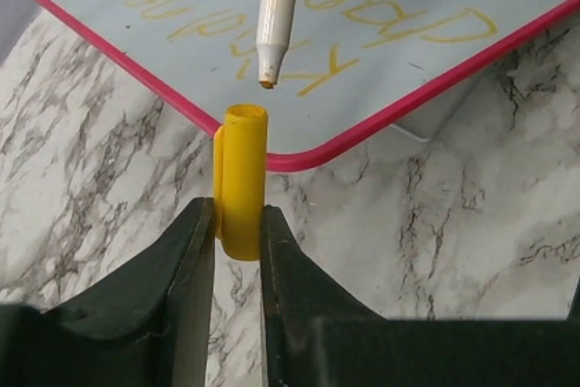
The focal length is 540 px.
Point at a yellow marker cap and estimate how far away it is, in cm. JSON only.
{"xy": [241, 139], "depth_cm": 13.3}
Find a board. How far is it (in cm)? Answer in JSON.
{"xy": [409, 4], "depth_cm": 31.8}
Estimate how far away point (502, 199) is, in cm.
33.4
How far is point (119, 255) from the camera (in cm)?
46.4
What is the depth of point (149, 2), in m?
0.374
